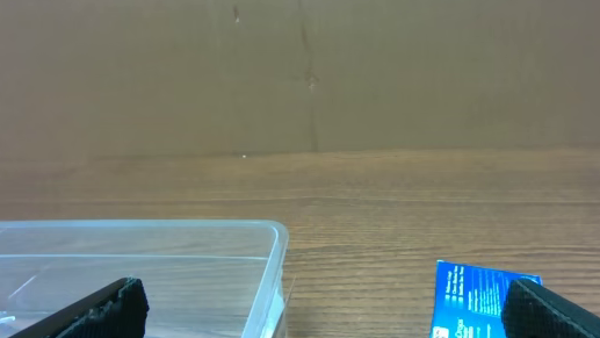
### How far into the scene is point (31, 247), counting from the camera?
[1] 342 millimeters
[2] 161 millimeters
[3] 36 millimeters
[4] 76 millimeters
[1]

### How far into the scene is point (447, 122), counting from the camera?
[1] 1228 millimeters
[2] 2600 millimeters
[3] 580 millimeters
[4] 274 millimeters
[3]

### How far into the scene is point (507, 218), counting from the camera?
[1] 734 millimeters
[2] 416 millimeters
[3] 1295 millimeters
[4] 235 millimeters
[2]

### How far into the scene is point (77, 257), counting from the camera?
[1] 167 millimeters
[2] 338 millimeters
[2]

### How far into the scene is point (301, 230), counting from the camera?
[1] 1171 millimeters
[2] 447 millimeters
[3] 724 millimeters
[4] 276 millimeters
[2]

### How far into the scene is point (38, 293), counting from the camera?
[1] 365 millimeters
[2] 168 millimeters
[1]

